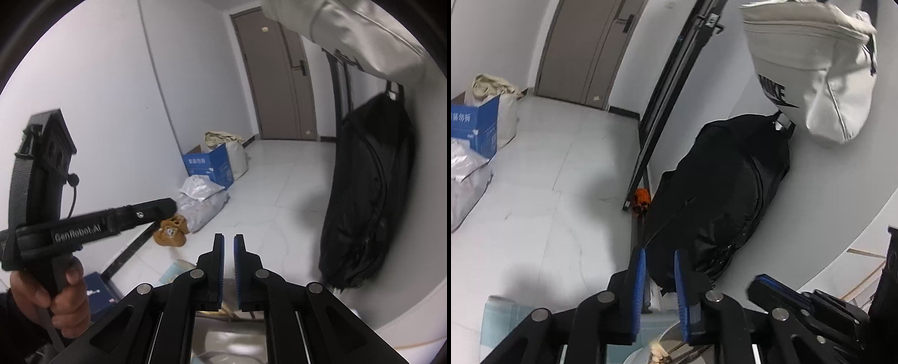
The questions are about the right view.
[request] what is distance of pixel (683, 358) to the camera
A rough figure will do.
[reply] ~163 mm
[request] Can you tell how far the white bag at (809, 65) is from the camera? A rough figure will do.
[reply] ~198 mm
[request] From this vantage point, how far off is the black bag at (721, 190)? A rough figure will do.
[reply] ~378 mm
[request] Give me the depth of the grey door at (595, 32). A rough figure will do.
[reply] ~1638 mm
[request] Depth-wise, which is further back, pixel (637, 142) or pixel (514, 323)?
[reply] pixel (637, 142)
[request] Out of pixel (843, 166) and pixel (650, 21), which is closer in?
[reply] pixel (843, 166)
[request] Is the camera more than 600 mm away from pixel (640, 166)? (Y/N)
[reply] Y
